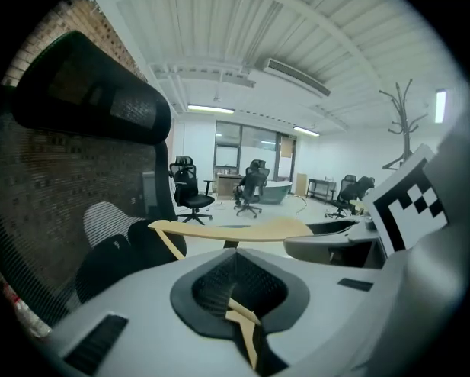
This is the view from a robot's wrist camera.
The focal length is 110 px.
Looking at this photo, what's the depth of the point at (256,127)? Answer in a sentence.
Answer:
From the viewpoint of this photo, the point at (256,127) is 6.59 m away.
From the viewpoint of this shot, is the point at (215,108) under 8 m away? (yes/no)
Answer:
Yes
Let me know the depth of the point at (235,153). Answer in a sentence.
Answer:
The point at (235,153) is at a depth of 6.51 m.
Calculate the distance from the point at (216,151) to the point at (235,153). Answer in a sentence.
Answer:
The estimated distance from the point at (235,153) to the point at (216,151) is 1.10 m.
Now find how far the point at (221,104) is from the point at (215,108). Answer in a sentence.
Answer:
In the real scene, the point at (215,108) and the point at (221,104) are separated by 1.13 m, point to point.
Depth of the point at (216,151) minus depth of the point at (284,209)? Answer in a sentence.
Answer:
The additional distance from the camera to the point at (216,151), beyond the point at (284,209), is 1.66 m.
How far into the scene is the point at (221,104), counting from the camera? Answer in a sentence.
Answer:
The estimated depth of the point at (221,104) from the camera is 4.77 m.
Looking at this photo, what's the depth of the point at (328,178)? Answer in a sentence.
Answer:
The distance from the camera to the point at (328,178) comes out to 5.85 m.
